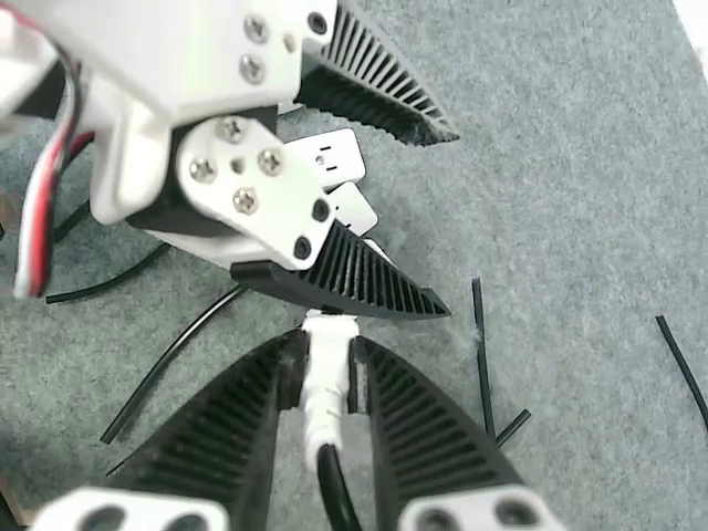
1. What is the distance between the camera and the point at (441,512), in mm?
75
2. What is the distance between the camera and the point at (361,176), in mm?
294
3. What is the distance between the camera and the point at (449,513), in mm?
74
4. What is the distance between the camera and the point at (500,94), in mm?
347
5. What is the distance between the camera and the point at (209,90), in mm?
98
